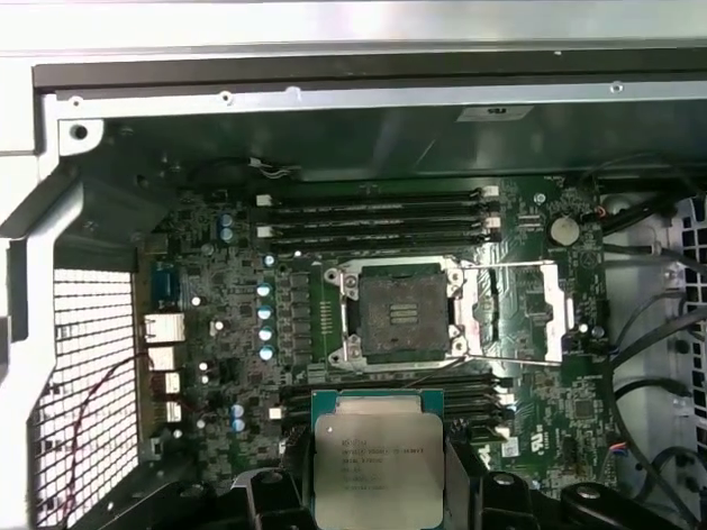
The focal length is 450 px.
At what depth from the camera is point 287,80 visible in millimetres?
153

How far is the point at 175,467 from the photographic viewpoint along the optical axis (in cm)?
27.4

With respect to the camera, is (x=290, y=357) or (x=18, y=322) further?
(x=290, y=357)

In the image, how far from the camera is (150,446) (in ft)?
0.861

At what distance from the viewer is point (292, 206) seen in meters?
0.299

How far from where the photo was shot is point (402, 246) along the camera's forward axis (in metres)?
0.302

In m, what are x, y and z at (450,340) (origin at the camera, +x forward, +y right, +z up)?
(0.298, 0.065, -0.051)

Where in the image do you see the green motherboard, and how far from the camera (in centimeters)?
(218, 344), 29.5 centimeters

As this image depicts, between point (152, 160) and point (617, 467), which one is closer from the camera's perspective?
point (152, 160)

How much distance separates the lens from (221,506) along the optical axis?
10.3 centimetres

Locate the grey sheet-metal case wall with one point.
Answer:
(332, 119)

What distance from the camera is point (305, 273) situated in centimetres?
29.9

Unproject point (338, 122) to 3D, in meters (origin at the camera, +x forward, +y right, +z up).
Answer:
(0.198, -0.006, 0.063)

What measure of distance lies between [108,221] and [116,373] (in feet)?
0.281

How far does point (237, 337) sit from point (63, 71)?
7.39 inches

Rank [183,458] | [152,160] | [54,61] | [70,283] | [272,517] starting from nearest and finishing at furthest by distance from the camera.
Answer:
[272,517]
[54,61]
[70,283]
[152,160]
[183,458]

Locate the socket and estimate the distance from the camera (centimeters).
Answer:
[399,316], 29.9 centimeters

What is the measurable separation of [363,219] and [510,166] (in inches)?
4.03

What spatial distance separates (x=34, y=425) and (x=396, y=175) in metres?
0.232

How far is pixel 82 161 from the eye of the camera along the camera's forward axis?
0.517 feet
